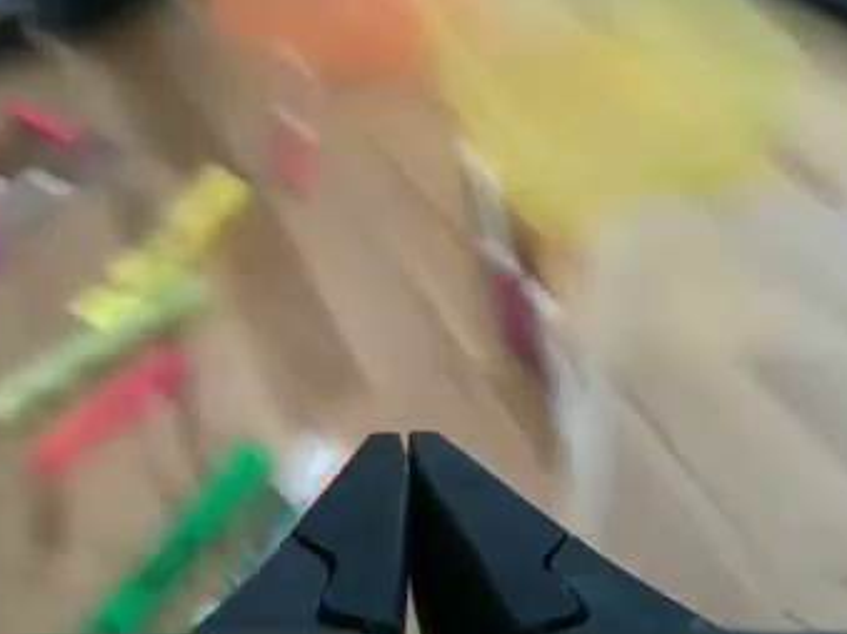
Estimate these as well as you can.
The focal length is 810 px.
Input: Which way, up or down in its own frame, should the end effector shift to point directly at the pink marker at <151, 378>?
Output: Down.
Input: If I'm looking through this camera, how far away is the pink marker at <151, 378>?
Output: 0.382 m.
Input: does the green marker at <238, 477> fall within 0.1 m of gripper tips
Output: No.
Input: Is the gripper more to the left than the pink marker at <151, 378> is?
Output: No.
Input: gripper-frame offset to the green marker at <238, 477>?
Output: 0.050 m to the left / 0.117 m down / 0.189 m forward.
